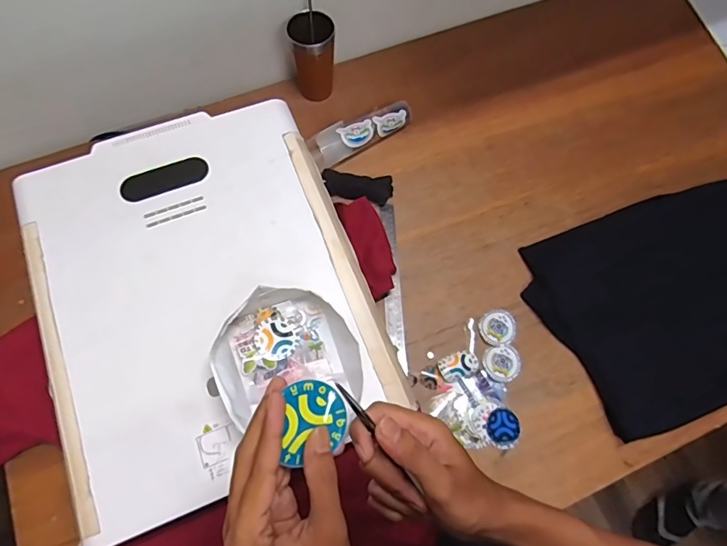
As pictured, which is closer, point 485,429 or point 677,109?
point 485,429

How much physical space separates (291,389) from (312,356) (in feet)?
0.845

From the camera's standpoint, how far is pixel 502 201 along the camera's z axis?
0.869m

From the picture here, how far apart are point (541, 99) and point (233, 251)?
2.345 feet

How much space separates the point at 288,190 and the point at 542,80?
0.655 m

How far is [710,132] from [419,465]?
970 millimetres

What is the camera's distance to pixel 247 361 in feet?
1.826

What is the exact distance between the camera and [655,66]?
975mm

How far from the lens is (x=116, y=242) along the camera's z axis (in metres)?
0.627

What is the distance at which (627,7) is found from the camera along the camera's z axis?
103.9 centimetres

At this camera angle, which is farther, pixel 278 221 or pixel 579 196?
pixel 579 196

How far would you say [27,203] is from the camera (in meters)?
0.637

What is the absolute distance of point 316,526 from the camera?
298 millimetres

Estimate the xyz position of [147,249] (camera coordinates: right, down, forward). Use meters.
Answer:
(-0.292, -0.032, 0.627)

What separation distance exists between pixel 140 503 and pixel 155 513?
0.86 inches

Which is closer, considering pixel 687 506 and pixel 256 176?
pixel 256 176

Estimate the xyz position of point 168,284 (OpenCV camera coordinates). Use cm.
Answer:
(-25.6, 1.6, 61.2)

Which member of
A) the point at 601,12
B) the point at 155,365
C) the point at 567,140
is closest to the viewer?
the point at 155,365

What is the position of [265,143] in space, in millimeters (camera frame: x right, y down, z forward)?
(-144, -191, 683)

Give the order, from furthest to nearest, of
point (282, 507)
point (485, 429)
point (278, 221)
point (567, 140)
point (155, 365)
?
point (567, 140)
point (485, 429)
point (278, 221)
point (155, 365)
point (282, 507)

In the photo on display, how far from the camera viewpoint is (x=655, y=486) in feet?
4.647

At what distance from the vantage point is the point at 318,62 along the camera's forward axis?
0.847m

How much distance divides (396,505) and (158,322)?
392mm
